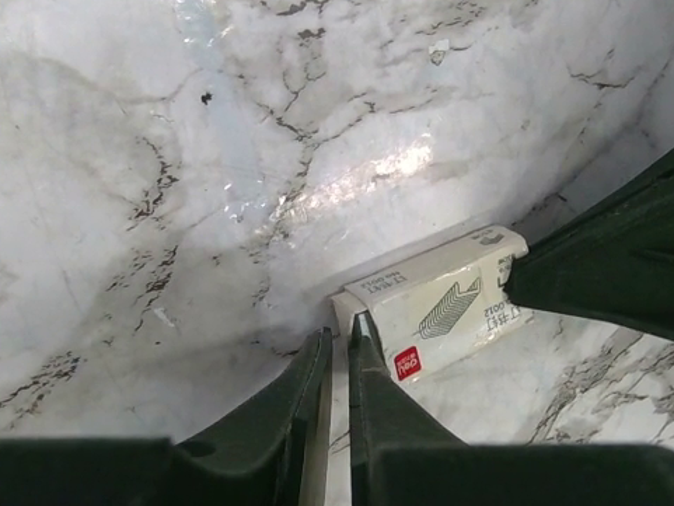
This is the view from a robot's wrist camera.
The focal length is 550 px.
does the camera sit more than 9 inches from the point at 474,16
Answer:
no
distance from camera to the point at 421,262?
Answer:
6.3 inches
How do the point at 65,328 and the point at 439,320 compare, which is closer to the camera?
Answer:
the point at 65,328
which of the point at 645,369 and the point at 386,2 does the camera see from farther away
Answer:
the point at 645,369
